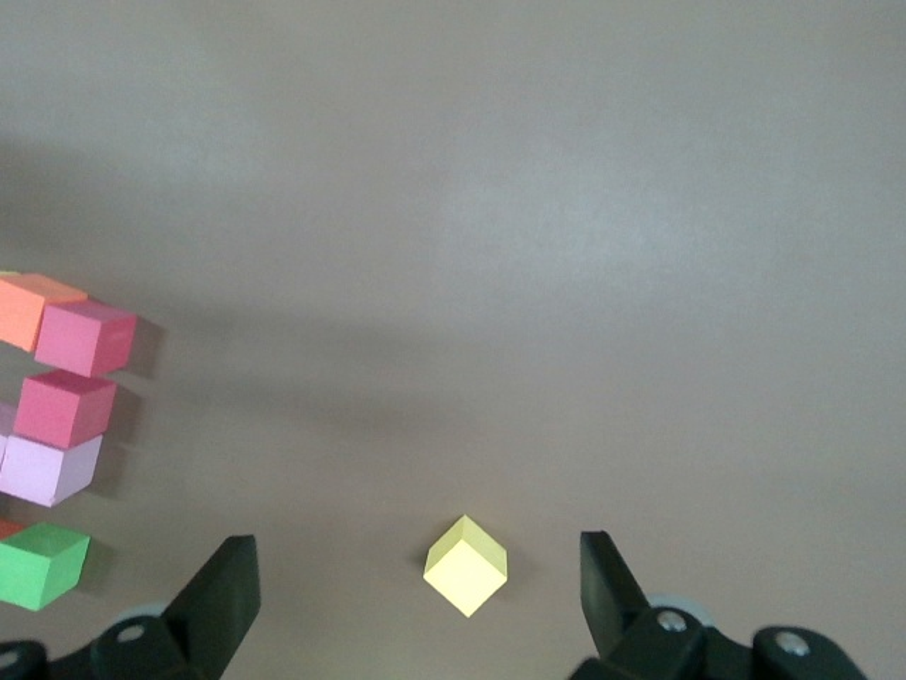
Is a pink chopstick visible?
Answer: nope
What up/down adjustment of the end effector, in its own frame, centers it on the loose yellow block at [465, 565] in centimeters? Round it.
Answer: down 21
